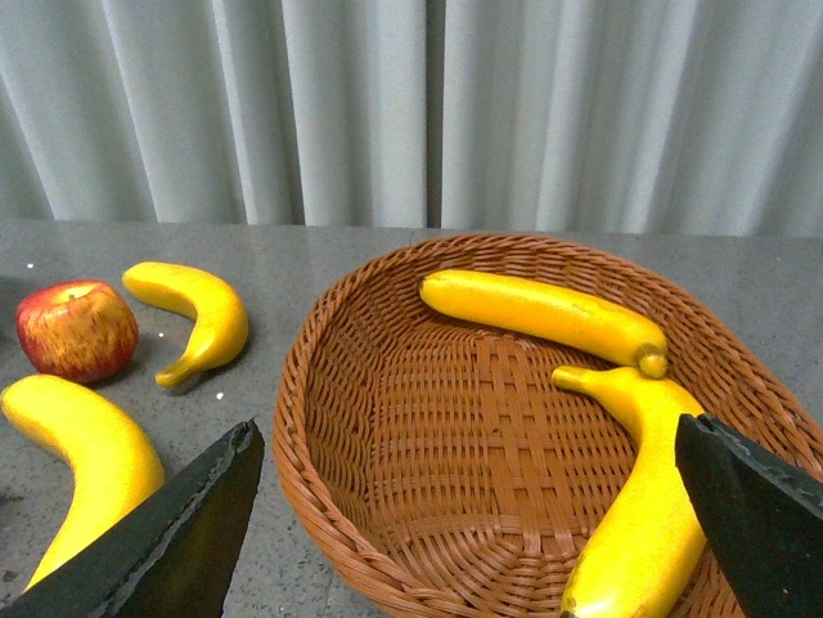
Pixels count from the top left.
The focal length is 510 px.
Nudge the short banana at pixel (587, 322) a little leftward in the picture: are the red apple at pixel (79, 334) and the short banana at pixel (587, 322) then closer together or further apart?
closer together
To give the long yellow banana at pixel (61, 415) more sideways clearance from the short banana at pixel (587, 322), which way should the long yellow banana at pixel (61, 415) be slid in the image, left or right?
left
